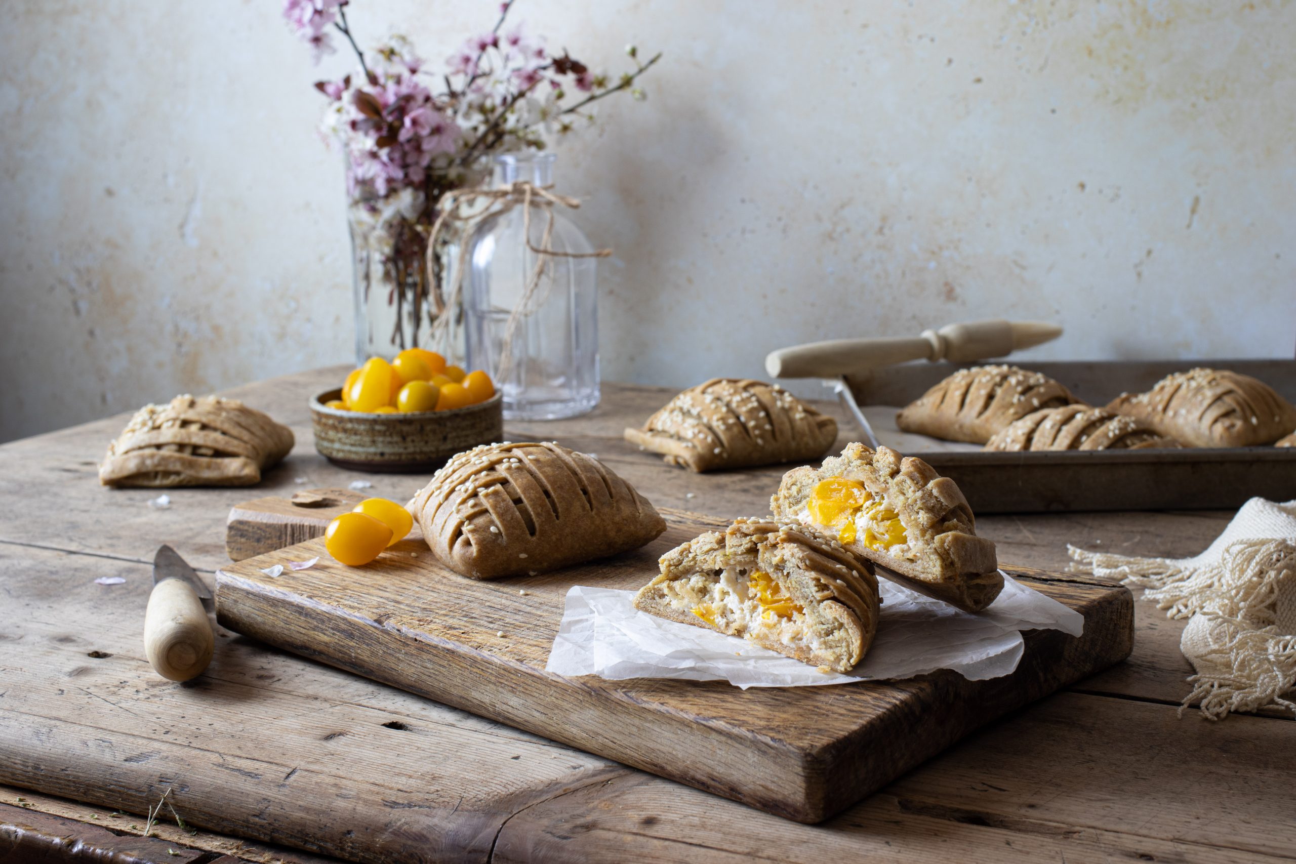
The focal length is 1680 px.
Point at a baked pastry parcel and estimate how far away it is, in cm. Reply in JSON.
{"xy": [529, 512], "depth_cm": 73.6}
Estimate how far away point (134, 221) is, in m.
1.36
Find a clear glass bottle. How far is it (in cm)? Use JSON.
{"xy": [547, 314], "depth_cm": 107.8}
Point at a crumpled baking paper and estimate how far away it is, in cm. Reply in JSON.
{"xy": [751, 665], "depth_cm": 65.0}
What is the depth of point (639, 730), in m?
0.64
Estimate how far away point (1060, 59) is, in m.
1.07
